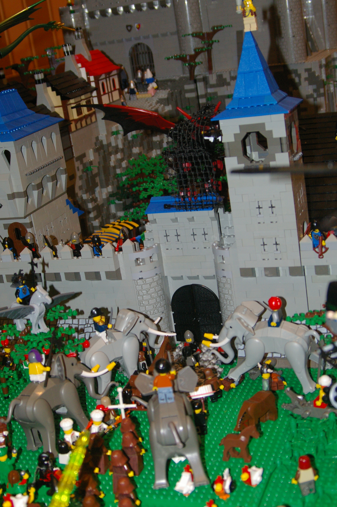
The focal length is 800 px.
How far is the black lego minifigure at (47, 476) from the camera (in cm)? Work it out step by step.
Endpoints: (54, 458), (47, 494)
Physical size ≈ 3.9 cm
Apparent size = √((54 - 47)² + (494 - 458)²) = 37 px
Depth = focal length · physical size / apparent size = 800 · 3.9 / 37 = 84.3 cm
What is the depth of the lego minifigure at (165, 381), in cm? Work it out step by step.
Endpoints: (165, 359), (163, 403)
Physical size ≈ 4.7 cm
Apparent size = √((165 - 163)² + (403 - 359)²) = 44 px
Depth = focal length · physical size / apparent size = 800 · 4.7 / 44 = 85.5 cm
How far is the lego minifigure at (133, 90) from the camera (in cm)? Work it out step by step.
Endpoints: (131, 80), (133, 99)
Physical size ≈ 4.4 cm
Apparent size = √((133 - 131)² + (99 - 80)²) = 19 px
Depth = focal length · physical size / apparent size = 800 · 4.4 / 19 = 185.3 cm
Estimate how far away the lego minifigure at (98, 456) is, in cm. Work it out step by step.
Endpoints: (93, 433), (104, 473)
Physical size ≈ 4.6 cm
Apparent size = √((104 - 93)² + (473 - 433)²) = 41 px
Depth = focal length · physical size / apparent size = 800 · 4.6 / 41 = 89.8 cm
